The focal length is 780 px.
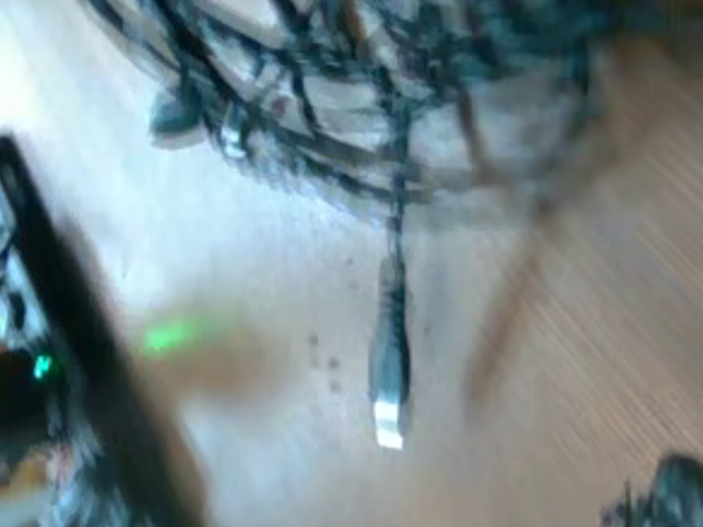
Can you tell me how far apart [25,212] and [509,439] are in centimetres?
42.7

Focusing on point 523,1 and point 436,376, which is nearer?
point 523,1

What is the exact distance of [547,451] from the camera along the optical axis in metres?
0.23

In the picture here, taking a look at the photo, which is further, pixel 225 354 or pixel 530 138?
pixel 225 354

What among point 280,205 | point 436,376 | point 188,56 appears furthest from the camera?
point 188,56

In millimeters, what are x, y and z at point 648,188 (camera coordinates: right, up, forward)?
(72, 18, 193)

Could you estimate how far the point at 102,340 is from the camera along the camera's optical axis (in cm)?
49.2

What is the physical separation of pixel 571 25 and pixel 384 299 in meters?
0.11

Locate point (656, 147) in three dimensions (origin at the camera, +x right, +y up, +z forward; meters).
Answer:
(0.073, 0.028, 0.190)

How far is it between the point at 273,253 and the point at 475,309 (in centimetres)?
10.9

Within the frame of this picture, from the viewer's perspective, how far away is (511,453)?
9.57 inches

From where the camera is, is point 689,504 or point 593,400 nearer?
point 689,504

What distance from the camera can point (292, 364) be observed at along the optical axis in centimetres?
32.7

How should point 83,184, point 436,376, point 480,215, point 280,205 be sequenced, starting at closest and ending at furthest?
point 480,215 < point 436,376 < point 280,205 < point 83,184

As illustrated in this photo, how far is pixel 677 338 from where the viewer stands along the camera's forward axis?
0.20 metres

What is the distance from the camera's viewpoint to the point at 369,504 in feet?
0.99

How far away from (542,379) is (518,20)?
0.331 feet

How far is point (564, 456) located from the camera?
8.98 inches

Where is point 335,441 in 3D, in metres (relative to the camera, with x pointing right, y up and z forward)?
(-0.007, -0.069, 0.313)

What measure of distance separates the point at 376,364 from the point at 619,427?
0.304ft

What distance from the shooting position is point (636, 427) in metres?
0.21

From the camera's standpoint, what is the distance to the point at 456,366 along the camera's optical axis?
0.836ft

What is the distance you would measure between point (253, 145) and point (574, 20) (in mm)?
158
